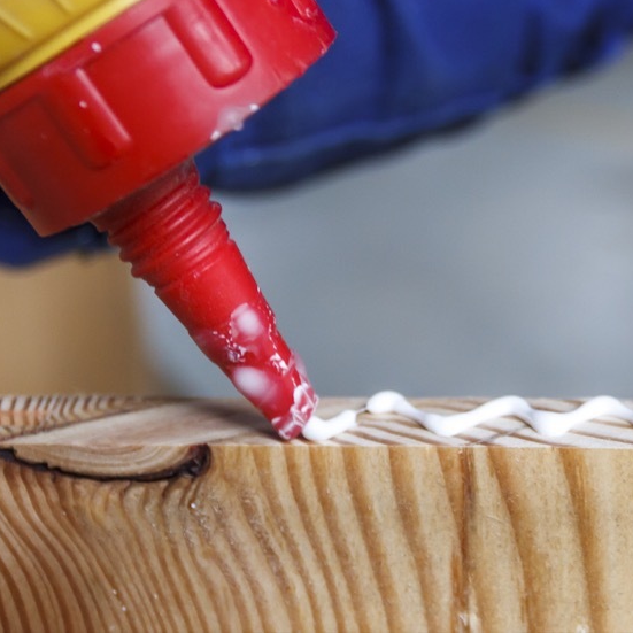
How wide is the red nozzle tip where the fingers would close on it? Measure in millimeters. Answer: 14 mm
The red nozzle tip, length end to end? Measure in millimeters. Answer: 45 mm
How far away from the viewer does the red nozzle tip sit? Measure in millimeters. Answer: 296 mm
